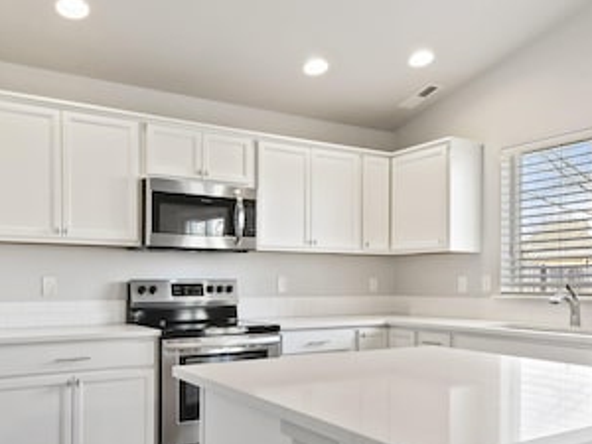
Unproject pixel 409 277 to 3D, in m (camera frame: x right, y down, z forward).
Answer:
(0.92, 0.46, 4.99)

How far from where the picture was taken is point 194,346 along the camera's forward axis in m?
3.34

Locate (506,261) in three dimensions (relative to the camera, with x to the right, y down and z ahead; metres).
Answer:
(1.45, 0.29, 4.28)

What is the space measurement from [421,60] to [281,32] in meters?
1.05

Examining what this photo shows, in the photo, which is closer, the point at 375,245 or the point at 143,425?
the point at 143,425

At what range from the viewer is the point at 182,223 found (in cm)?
375

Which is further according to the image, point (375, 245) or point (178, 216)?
point (375, 245)

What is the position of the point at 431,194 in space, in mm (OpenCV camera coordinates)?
(960, -183, 4429)

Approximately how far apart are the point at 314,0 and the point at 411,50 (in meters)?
0.88

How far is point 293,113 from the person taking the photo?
4725mm

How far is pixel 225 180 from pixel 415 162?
1469 millimetres

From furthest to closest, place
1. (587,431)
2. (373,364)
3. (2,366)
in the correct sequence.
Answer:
1. (2,366)
2. (373,364)
3. (587,431)

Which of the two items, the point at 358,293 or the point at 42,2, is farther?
the point at 358,293

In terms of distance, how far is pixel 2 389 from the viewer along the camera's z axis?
282 cm

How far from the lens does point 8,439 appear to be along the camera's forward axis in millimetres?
2804

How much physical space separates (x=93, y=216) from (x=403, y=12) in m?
2.15

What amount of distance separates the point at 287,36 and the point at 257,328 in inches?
69.5

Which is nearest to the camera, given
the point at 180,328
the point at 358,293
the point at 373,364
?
the point at 373,364

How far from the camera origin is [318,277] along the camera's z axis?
4.72m

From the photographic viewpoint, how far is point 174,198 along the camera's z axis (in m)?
3.74

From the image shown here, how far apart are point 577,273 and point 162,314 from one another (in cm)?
261

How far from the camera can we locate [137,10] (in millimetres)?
3369

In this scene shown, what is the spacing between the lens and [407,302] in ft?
16.3
